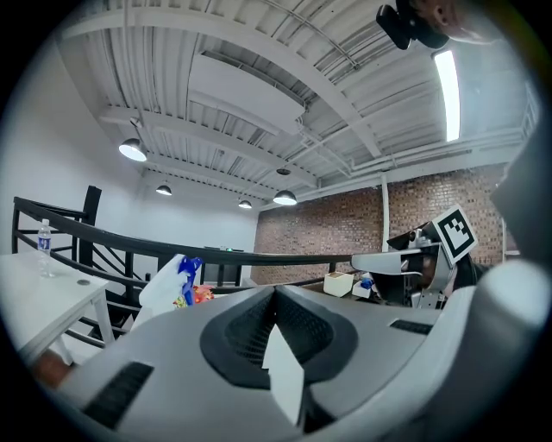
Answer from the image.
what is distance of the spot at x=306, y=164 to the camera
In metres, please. 3.309 metres
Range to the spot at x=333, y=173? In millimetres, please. 3562 millimetres
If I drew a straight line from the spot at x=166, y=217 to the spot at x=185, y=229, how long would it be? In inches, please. 35.6 inches
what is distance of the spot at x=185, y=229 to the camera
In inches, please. 183.7 inches
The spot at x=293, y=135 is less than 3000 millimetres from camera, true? yes
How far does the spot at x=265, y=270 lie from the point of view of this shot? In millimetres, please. 5229 millimetres
